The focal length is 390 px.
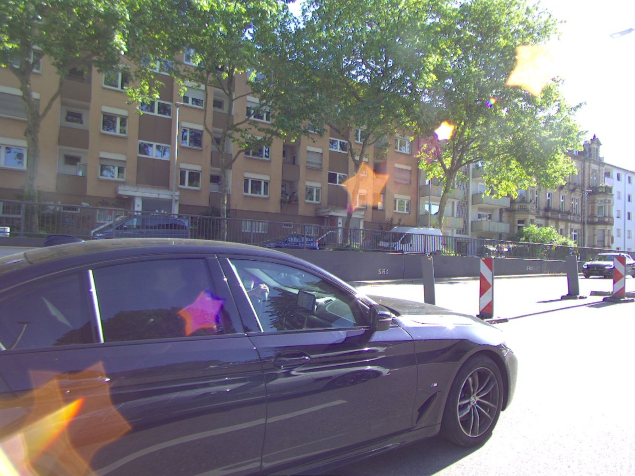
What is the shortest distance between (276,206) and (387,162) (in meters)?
12.3

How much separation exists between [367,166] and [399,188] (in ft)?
13.9

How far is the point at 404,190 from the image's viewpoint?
37.6m

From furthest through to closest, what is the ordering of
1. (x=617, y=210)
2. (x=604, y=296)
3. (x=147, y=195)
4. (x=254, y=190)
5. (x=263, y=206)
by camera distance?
(x=617, y=210), (x=254, y=190), (x=263, y=206), (x=147, y=195), (x=604, y=296)

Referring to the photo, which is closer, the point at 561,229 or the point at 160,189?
the point at 160,189

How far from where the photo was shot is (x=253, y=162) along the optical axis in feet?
95.8

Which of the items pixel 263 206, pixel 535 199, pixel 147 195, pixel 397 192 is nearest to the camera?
pixel 147 195

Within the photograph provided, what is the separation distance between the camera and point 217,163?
2772 cm

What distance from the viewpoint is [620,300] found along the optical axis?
10.3 metres

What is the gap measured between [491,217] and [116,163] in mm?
38408

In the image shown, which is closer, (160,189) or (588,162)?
(160,189)

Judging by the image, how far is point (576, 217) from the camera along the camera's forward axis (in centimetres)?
5559

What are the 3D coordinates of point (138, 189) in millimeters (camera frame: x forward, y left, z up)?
(23009, 10724, 2787)

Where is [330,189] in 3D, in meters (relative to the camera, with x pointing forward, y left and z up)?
(33.13, -1.00, 3.97)

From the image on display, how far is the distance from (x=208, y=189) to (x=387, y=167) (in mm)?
17048

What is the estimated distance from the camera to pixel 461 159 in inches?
1360

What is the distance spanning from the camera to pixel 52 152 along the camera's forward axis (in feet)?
73.4

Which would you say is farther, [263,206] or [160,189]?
[263,206]

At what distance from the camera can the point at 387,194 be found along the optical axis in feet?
119

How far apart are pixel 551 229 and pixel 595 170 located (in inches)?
920

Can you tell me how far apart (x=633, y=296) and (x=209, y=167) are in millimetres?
25213

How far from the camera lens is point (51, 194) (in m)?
22.3

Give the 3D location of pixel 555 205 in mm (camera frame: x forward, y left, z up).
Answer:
(52742, -31280, 4126)
